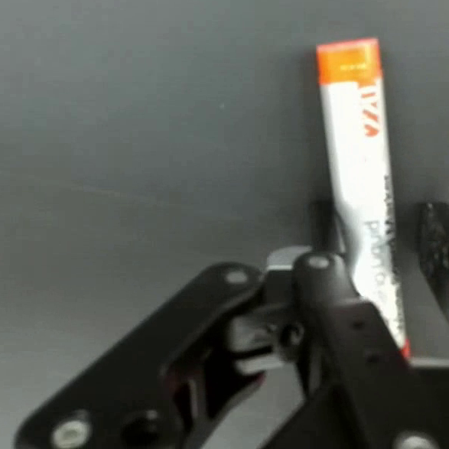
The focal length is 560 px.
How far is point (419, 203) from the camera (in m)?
0.170
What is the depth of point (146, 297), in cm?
17.6
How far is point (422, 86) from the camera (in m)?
0.160
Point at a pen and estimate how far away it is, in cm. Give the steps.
Location: (359, 151)
Endpoints: (334, 204), (393, 197)
Size in the image = √((393 − 334)² + (204 − 197)²) = 59 px
Real size ≈ 1.6 cm
Depth = focal length × real size ÷ size in the image = 560 × 1.6 ÷ 59 = 15.2 cm
